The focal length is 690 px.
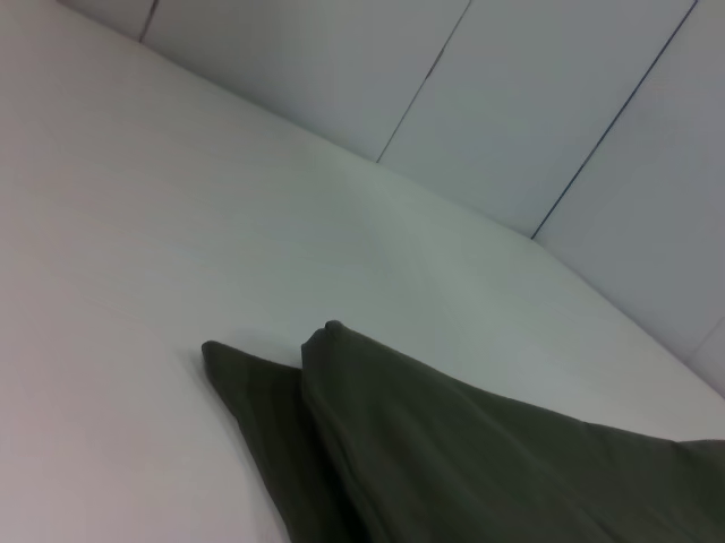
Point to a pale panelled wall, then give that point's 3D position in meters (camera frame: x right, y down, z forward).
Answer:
(532, 92), at (0.298, -0.310, 1.163)

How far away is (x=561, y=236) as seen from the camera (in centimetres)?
128.5

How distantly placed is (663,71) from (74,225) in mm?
1137

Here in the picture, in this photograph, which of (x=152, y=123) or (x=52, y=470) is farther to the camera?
(x=152, y=123)

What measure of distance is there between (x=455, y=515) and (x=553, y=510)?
0.085 metres

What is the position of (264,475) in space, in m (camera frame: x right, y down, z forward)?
(-0.035, 0.077, 0.269)

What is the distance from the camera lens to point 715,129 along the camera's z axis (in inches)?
43.66

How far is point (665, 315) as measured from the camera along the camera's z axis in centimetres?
108.6

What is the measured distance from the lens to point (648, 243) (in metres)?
1.145

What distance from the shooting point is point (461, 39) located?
3.488 ft

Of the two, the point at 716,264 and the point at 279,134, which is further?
the point at 716,264

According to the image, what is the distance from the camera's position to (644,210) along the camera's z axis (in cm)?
116.9

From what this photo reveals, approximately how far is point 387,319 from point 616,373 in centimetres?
35.2

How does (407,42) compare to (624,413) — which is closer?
(624,413)

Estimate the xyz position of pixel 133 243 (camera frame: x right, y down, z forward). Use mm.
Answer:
(-124, -19, 388)

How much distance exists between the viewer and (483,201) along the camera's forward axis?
1235 mm

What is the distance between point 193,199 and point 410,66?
0.638 m

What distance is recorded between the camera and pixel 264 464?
0.903 feet
